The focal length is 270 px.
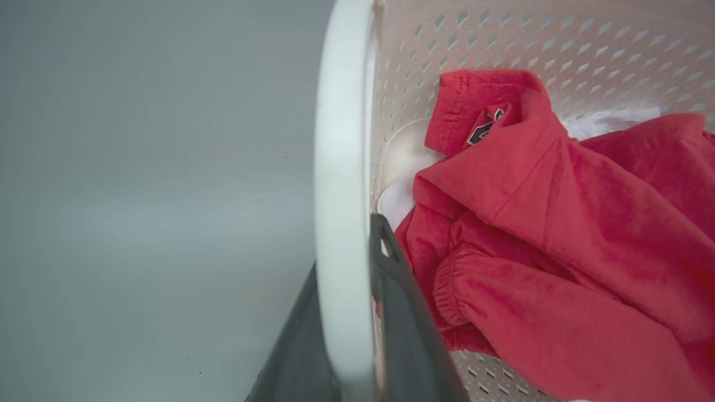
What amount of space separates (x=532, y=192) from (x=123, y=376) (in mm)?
452

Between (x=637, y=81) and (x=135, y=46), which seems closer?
(x=637, y=81)

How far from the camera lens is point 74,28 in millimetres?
343

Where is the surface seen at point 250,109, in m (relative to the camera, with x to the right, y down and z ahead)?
(-0.148, -0.142, 0.367)

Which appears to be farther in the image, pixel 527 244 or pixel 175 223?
pixel 175 223

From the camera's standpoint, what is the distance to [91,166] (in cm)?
33.0

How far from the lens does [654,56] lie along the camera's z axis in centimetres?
15.7

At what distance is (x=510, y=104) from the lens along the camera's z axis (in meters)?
0.16

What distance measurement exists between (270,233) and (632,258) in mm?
331

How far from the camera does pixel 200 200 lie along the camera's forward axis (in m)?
0.34

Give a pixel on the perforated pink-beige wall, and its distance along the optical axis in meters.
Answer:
(530, 39), 0.154 meters

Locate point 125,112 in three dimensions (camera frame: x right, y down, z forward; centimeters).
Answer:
(-30.7, -13.4, 34.3)

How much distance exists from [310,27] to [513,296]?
0.42m

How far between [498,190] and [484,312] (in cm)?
6.2

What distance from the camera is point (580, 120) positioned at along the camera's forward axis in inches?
8.22

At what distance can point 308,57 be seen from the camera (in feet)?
1.24

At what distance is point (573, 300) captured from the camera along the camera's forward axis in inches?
4.90

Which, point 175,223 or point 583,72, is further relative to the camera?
point 175,223
